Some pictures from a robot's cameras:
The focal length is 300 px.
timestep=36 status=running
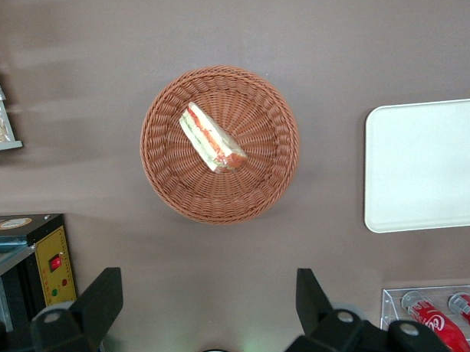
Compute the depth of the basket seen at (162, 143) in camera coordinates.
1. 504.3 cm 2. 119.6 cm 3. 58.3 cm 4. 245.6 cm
3. 58.3 cm
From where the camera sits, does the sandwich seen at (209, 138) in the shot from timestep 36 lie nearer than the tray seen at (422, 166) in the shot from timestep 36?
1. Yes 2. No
1. Yes
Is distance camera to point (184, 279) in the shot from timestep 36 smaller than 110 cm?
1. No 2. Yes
2. Yes
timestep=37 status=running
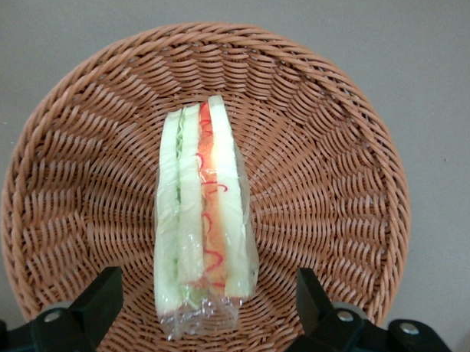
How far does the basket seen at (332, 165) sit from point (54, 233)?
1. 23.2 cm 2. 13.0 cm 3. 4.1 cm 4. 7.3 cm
1. 23.2 cm
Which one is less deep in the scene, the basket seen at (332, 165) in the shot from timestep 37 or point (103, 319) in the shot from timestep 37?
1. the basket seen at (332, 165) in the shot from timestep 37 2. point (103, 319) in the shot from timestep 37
2. point (103, 319) in the shot from timestep 37
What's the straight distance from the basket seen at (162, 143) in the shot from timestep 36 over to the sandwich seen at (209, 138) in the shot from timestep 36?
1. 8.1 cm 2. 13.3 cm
2. 13.3 cm
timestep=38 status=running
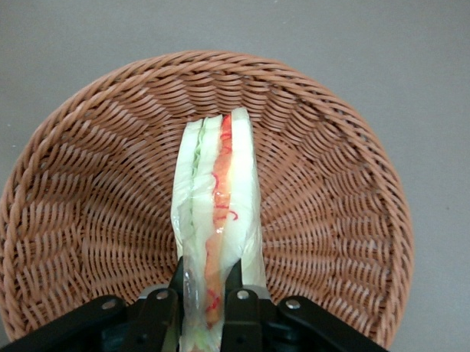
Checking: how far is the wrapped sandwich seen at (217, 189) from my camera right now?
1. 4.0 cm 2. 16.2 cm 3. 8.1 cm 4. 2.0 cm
2. 16.2 cm
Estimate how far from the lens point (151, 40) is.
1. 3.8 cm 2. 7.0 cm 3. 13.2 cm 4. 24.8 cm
4. 24.8 cm
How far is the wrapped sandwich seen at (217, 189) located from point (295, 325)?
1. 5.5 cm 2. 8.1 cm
2. 8.1 cm
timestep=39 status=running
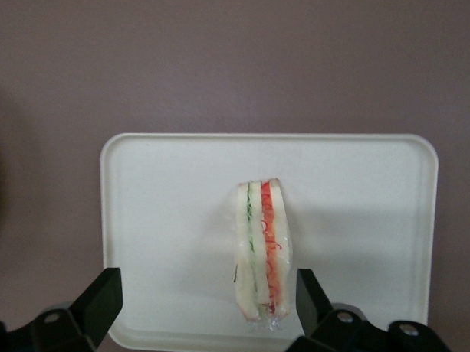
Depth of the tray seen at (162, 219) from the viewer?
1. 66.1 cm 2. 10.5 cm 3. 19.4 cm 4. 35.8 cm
4. 35.8 cm
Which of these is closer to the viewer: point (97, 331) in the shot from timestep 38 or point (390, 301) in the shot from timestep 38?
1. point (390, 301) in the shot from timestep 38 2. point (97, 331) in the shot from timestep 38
2. point (97, 331) in the shot from timestep 38
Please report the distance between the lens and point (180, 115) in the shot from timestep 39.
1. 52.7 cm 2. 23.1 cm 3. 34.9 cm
3. 34.9 cm
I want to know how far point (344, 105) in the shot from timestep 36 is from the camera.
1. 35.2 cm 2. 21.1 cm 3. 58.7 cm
3. 58.7 cm
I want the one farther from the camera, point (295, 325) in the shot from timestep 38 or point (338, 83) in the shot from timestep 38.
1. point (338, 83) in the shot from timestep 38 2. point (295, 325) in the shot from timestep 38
1. point (338, 83) in the shot from timestep 38
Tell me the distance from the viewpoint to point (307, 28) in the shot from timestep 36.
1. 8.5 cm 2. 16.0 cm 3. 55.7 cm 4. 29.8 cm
3. 55.7 cm
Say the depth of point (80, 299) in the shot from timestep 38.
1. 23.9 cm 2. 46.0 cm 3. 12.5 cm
1. 23.9 cm
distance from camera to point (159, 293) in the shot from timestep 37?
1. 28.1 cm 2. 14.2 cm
2. 14.2 cm
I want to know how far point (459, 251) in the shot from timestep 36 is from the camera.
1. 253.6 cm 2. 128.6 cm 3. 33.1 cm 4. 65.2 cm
4. 65.2 cm
